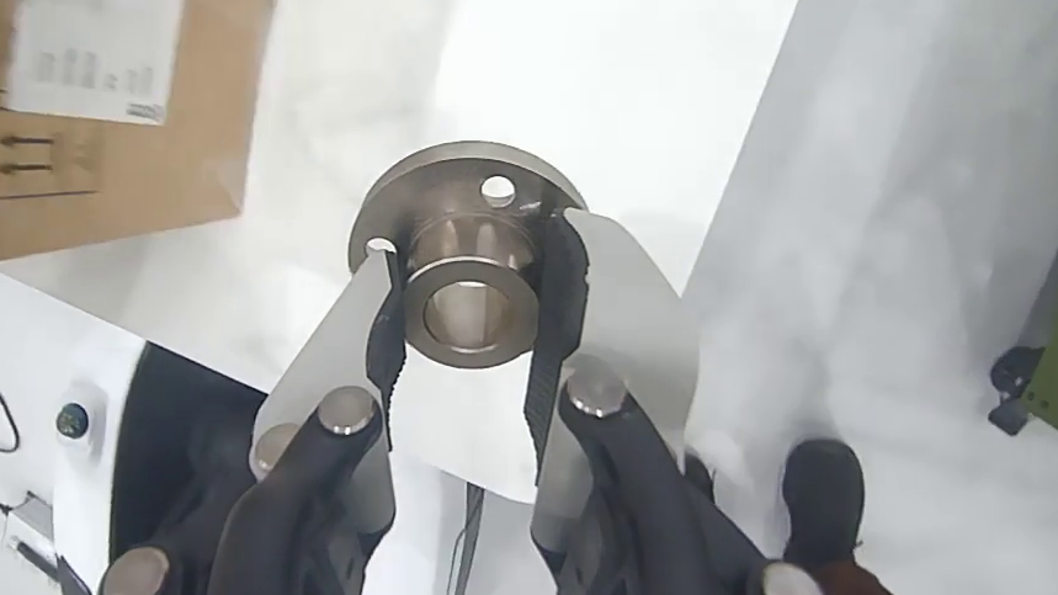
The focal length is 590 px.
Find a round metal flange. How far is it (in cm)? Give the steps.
Location: (464, 212)
Opposite edges: (418, 349), (496, 144)
Size in the image = √((496 - 418)² + (349 - 144)²) = 219 px
True size ≈ 4.9 cm
Depth = focal length · true size / size in the image = 590 · 4.9 / 219 = 13.2 cm
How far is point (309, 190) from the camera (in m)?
0.340
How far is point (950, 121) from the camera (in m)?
0.757
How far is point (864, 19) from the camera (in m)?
0.765
